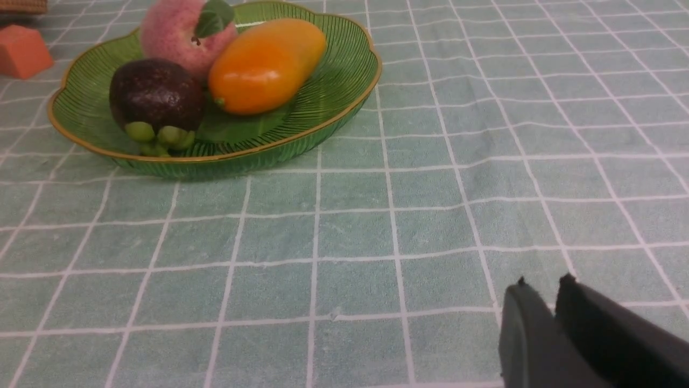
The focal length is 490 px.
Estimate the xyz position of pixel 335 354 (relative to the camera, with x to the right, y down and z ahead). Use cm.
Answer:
(-1.0, 7.5, 24.1)

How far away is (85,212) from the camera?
0.32m

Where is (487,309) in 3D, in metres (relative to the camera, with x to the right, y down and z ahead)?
(0.070, 0.056, 0.256)

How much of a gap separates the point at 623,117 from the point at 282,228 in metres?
0.27

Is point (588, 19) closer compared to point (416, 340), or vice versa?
point (416, 340)

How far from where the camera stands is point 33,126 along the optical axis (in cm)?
40.5

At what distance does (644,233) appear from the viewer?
0.29m

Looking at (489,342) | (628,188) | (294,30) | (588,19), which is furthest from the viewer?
(588,19)

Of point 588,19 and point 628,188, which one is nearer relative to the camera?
point 628,188

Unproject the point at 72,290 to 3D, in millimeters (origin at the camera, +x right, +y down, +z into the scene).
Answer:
(-159, 49, 277)

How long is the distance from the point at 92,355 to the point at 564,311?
0.23m

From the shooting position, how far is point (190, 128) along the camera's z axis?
13.64 inches

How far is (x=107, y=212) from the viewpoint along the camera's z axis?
0.32 m

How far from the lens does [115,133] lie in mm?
378

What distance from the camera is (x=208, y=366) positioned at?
23.9 centimetres

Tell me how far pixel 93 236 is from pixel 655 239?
1.117 feet

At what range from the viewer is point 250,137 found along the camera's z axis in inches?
14.94

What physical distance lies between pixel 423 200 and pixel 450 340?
0.337 feet

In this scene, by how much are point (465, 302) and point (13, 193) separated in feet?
1.03

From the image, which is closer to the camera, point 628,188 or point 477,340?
point 477,340

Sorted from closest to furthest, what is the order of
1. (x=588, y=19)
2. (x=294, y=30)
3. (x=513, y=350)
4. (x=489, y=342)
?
1. (x=513, y=350)
2. (x=489, y=342)
3. (x=294, y=30)
4. (x=588, y=19)

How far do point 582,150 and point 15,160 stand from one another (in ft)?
1.38

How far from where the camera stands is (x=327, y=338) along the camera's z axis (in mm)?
248
